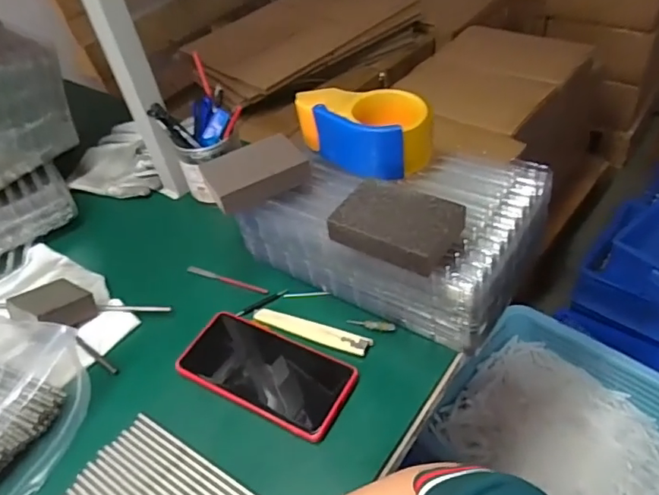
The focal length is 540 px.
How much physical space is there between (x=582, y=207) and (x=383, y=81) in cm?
69.1

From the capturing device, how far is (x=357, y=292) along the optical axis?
53.1cm

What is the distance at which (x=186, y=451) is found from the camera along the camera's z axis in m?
0.467

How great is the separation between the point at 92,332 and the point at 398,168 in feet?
1.167

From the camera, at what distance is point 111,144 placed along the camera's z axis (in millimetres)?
803

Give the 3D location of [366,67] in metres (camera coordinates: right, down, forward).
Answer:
(0.078, -0.380, 1.139)

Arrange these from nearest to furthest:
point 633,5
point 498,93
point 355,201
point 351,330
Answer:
point 355,201, point 351,330, point 498,93, point 633,5

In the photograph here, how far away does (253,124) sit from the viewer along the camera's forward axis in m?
1.077

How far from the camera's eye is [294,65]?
108.0cm

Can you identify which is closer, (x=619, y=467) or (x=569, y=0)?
(x=619, y=467)

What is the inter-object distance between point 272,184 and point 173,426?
0.254m

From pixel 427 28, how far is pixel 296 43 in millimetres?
318

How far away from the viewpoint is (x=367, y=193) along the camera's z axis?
0.484 m

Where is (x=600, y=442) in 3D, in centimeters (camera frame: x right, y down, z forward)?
(35.6, 25.5, 70.8)

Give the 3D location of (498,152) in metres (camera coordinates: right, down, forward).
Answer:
(0.300, -0.169, 0.959)

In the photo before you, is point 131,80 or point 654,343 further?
point 654,343

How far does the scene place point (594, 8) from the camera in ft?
4.617

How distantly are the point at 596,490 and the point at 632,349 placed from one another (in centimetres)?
64.4

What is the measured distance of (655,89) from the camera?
1581 mm

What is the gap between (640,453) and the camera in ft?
2.303

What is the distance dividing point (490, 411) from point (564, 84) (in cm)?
65.3

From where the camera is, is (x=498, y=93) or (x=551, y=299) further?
(x=551, y=299)

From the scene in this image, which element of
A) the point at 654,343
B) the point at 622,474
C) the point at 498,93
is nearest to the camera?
the point at 622,474
